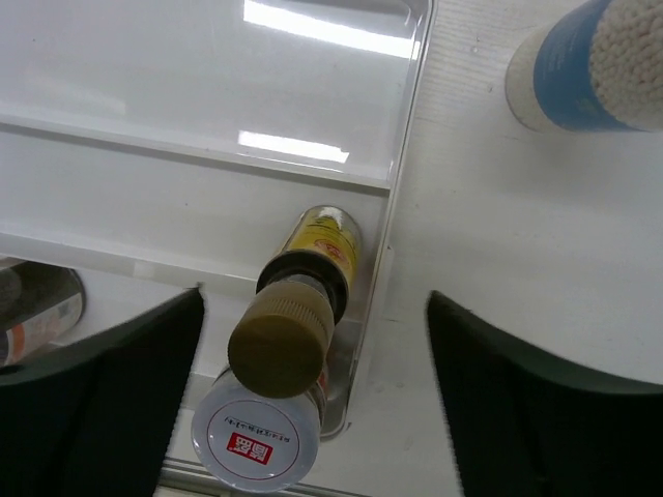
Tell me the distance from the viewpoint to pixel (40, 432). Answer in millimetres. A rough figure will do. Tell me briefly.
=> 66 mm, roughly.
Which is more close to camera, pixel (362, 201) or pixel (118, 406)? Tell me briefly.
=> Pixel (118, 406).
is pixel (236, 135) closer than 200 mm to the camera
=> no
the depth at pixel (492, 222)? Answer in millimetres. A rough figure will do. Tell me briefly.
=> 256 mm from the camera.
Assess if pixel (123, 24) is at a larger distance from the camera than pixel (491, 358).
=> yes
